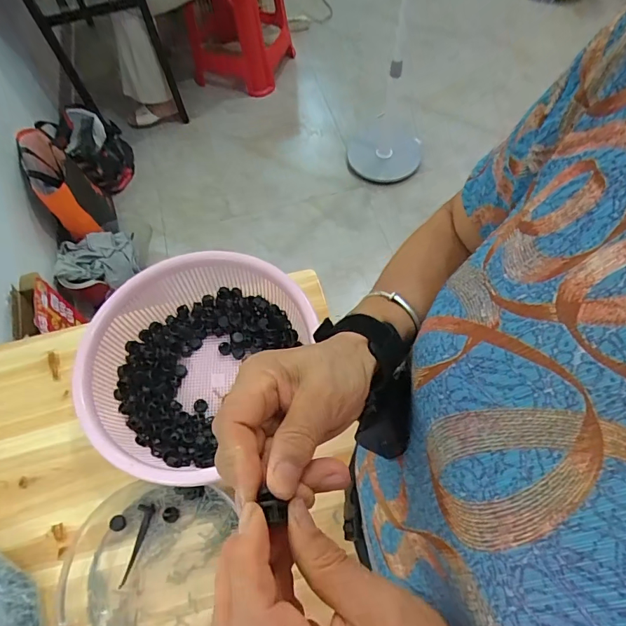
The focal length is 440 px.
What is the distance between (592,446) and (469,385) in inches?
2.47

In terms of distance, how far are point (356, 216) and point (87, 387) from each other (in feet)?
4.502

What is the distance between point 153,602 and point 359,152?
5.693ft

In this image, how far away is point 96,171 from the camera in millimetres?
1736

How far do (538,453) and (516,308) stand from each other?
0.065 metres

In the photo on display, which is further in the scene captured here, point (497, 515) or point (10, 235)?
point (10, 235)

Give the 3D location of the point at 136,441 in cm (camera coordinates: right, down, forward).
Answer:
(-21.3, 15.6, 53.3)

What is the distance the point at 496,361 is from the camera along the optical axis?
0.680ft

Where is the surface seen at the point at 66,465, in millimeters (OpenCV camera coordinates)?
(-312, 193, 558)

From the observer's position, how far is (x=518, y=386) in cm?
19.6

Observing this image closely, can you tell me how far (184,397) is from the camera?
587 mm

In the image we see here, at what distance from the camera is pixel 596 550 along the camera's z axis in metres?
0.156

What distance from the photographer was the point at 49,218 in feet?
5.444

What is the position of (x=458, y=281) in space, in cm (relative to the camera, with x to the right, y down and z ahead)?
(8.5, -1.8, 25.8)

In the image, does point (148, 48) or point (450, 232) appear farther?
point (148, 48)

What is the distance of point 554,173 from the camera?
225mm

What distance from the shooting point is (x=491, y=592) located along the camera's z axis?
0.610 ft

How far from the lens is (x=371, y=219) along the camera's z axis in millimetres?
1734

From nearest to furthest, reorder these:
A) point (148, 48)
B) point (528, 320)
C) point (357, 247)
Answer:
point (528, 320)
point (357, 247)
point (148, 48)

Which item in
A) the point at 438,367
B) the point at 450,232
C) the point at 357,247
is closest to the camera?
the point at 438,367

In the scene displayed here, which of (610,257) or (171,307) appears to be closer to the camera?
(610,257)

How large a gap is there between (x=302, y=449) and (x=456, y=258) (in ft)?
0.684

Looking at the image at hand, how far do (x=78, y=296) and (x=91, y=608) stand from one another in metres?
1.141
